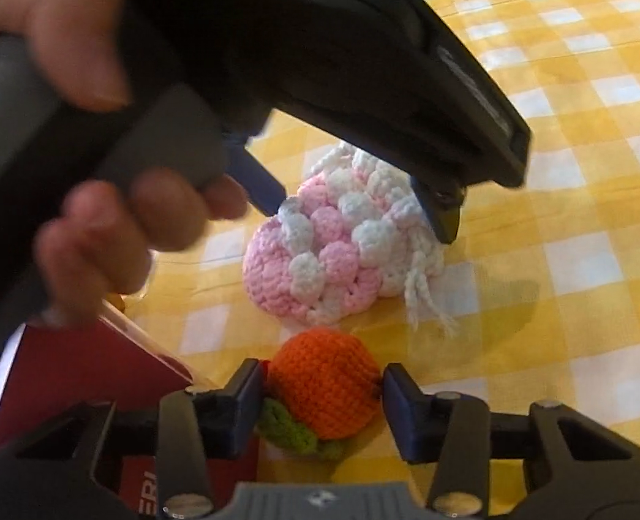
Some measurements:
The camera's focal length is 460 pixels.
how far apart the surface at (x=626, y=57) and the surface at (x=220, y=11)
8.9 inches
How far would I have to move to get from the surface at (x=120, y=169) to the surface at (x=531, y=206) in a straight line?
5.9 inches
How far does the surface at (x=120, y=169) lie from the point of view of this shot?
3.8 inches
